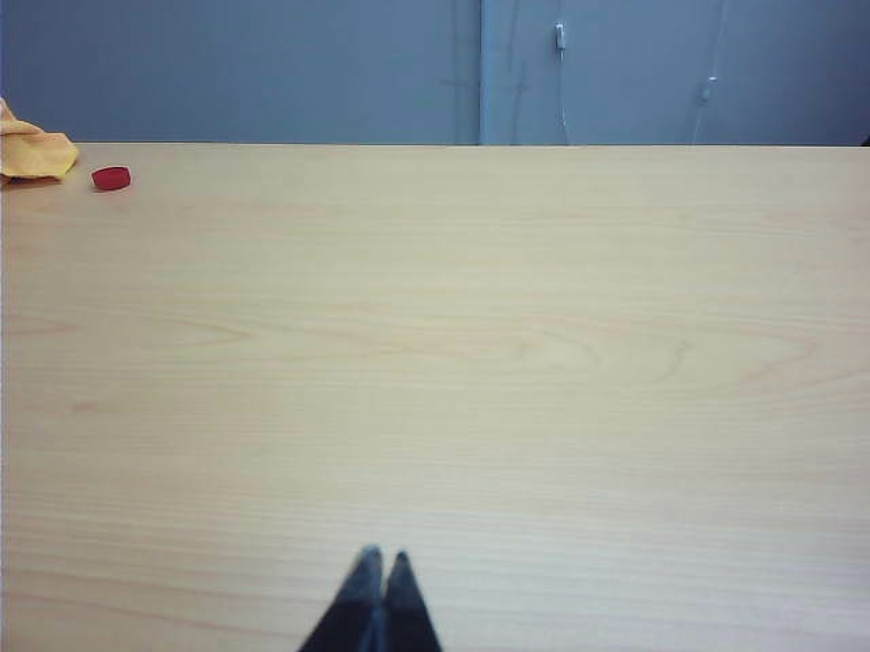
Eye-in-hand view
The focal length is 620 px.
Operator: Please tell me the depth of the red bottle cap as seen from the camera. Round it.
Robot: ~59 cm
